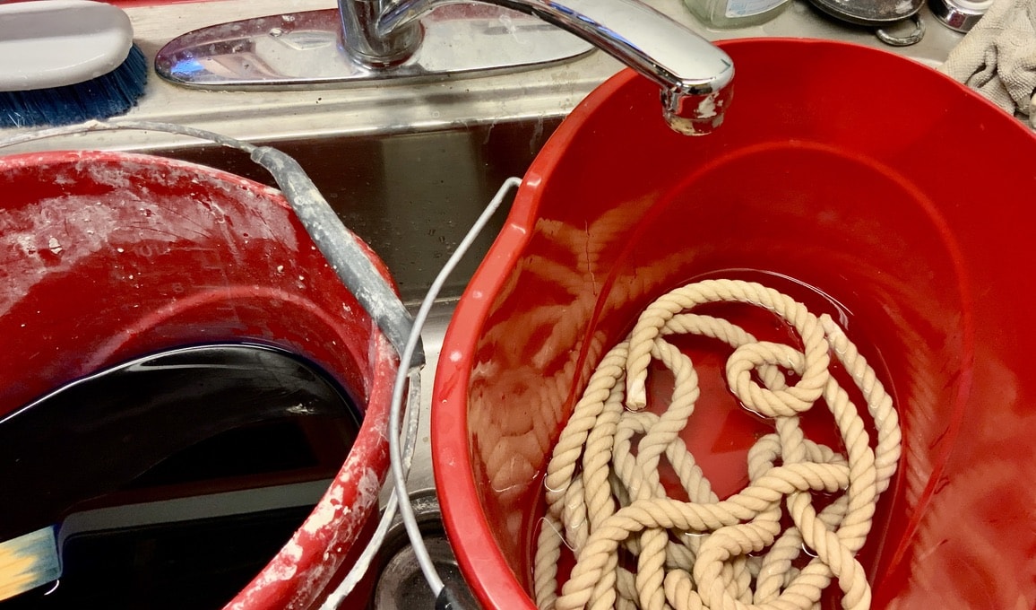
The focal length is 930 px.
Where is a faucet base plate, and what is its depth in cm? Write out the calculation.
Location: (332, 66)
Edges: (154, 60), (590, 45)
Size in pixels = sqrt((590 - 154)**2 + (60 - 45)**2) = 436 px
True size ~ 25.5 cm
Distance = focal length * true size / size in pixels = 930 * 25.5 / 436 = 54.4 cm
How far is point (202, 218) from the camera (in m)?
0.46
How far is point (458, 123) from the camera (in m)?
0.53
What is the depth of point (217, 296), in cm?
52.1
